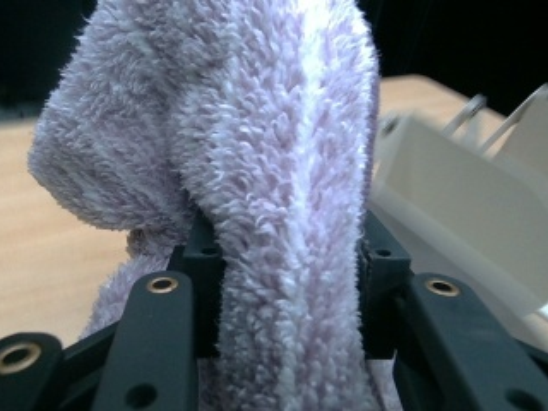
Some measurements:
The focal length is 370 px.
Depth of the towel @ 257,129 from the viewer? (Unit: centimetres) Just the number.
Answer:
8.0
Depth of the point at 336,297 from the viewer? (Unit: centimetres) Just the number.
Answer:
7.4
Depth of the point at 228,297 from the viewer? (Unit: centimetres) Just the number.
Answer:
7.9
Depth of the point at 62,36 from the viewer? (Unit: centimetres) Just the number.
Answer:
134.4
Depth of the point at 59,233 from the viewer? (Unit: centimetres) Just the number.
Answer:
29.4
